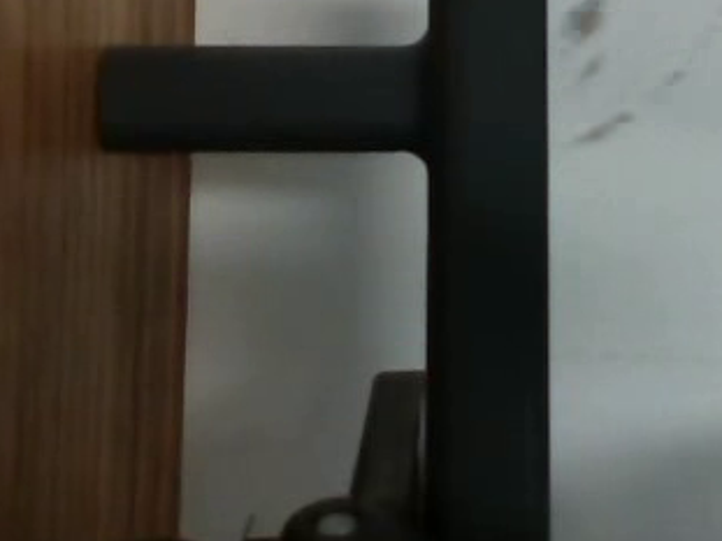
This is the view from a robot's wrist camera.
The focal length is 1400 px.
Q1. Find the distance between the spot at pixel (179, 474) and the camera.
A1. 23.2 cm.

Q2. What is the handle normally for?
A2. It is gripped to pull open a door or drawer.

Q3. How far is the handle located at (486, 212) from where the picture was taken?
A3. 14.8 cm.

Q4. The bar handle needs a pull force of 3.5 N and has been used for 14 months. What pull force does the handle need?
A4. 3.5 N

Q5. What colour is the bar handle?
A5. black

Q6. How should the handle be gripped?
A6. firmly around the long bar

